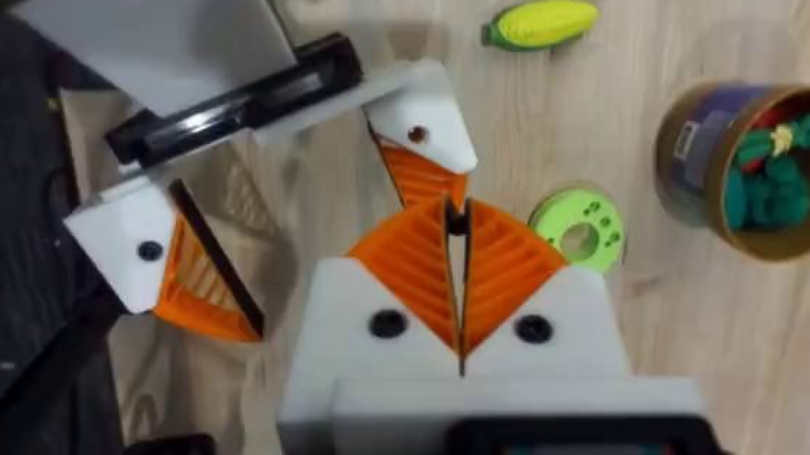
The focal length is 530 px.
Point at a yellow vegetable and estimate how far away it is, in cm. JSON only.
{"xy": [542, 23], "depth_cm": 39.4}
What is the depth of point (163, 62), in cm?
17.1
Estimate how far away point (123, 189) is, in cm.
22.6
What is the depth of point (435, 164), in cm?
25.7
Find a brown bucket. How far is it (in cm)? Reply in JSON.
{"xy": [701, 131], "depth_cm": 42.1}
